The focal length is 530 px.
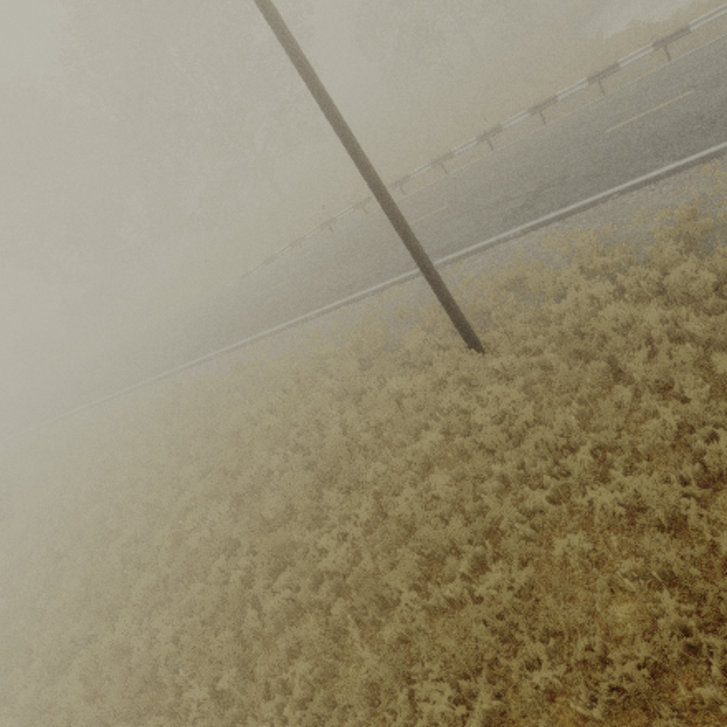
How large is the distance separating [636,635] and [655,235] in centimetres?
812

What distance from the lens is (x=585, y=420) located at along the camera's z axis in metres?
9.47

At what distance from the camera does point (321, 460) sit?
1260 centimetres

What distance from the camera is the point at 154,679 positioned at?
9.85 m

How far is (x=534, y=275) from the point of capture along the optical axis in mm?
12686

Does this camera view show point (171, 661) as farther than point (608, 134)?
No

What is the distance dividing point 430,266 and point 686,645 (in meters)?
7.25

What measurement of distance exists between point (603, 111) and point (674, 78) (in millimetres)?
1961

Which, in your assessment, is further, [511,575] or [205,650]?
[205,650]

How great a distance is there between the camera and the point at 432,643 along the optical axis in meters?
7.59

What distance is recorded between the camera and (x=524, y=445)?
8.94 meters

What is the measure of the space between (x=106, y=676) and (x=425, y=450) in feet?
27.1

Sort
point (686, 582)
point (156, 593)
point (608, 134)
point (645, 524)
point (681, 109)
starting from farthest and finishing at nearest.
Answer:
1. point (608, 134)
2. point (681, 109)
3. point (156, 593)
4. point (645, 524)
5. point (686, 582)

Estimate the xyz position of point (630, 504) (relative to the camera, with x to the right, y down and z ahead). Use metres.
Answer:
(3.65, 1.95, 7.72)

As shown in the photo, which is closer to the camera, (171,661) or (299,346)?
(171,661)

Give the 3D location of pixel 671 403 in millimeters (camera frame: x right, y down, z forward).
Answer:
(4444, 579, 8153)

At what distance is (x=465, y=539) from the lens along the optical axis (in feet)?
27.7

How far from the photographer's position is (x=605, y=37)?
25286mm

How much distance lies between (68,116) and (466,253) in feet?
112

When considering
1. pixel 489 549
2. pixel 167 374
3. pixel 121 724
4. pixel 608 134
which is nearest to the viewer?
pixel 489 549

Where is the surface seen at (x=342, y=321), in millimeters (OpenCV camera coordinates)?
(-752, -1400, 17337)

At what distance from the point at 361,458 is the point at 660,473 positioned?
5096 millimetres
